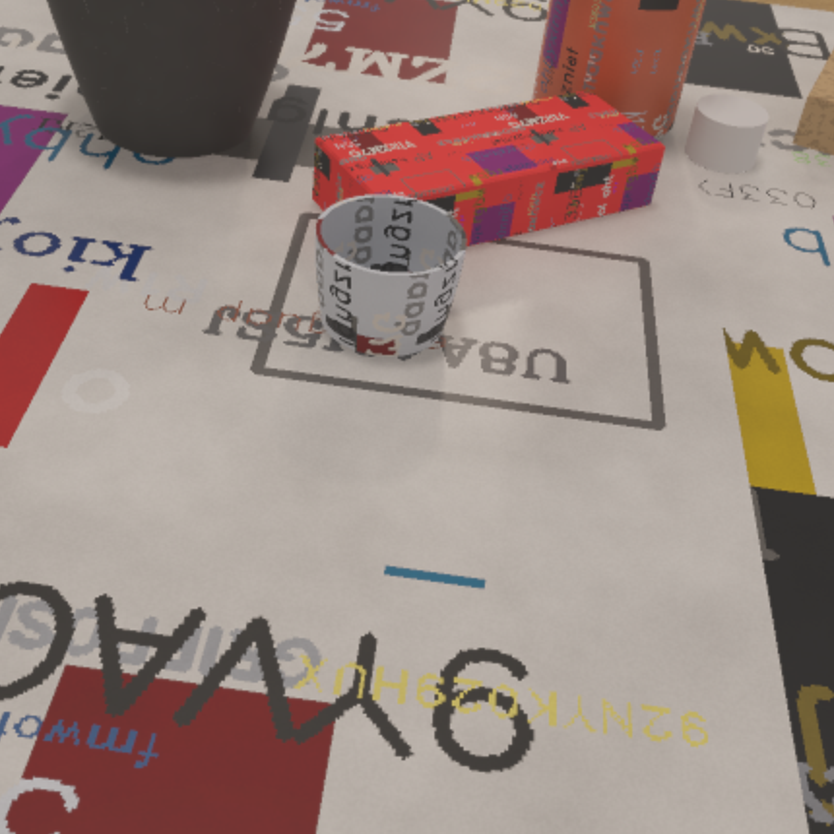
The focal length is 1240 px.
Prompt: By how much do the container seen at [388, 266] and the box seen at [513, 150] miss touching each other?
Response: about 0.005 m

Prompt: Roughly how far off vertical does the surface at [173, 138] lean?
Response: about 18°

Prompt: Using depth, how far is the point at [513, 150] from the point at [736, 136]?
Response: about 0.092 m

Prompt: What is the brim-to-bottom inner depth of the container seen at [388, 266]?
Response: about 0.026 m

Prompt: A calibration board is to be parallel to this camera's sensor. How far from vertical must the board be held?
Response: about 40°

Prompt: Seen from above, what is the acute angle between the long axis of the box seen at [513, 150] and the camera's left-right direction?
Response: about 30°

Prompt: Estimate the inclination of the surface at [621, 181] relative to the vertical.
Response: about 0°

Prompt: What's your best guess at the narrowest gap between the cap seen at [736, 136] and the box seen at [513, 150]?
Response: about 0.035 m

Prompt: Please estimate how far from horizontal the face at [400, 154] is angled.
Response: about 0°

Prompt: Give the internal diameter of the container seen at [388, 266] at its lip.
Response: about 0.038 m

